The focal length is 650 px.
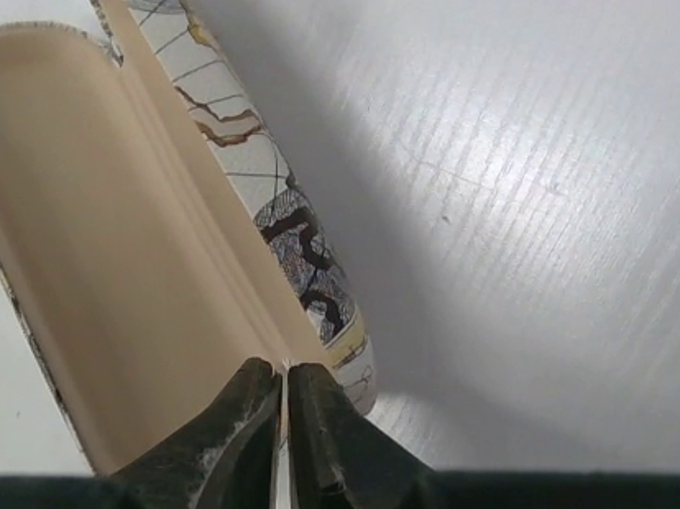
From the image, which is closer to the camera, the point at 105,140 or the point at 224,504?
the point at 224,504

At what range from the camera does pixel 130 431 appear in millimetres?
155

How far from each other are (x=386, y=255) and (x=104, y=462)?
0.295 feet

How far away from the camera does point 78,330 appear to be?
0.16m

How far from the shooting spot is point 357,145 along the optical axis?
18.2cm

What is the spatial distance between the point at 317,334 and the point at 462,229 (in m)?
0.05

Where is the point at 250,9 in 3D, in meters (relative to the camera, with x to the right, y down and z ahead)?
(-0.027, -0.074, 0.197)

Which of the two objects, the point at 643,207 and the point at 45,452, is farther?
the point at 45,452

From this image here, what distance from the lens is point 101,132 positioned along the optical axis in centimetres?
17.3

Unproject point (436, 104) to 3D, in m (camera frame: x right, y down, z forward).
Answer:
(0.025, -0.039, 0.172)

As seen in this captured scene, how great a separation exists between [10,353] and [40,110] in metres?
0.12

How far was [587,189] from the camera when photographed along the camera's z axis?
0.16 meters

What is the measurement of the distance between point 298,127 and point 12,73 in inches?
3.07

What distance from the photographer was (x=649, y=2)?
15.2cm

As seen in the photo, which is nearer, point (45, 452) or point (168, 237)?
point (168, 237)

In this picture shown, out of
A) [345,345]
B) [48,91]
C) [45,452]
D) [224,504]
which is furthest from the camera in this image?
[45,452]

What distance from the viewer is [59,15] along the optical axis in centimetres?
23.1

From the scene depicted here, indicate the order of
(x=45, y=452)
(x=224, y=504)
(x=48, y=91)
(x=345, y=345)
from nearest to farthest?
(x=224, y=504)
(x=345, y=345)
(x=48, y=91)
(x=45, y=452)

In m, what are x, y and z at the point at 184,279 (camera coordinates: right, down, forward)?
(-0.042, 0.007, 0.172)

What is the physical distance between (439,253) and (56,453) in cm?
16.5

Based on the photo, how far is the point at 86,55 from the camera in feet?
0.58

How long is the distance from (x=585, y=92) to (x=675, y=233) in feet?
0.13

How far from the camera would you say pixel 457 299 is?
0.556 ft
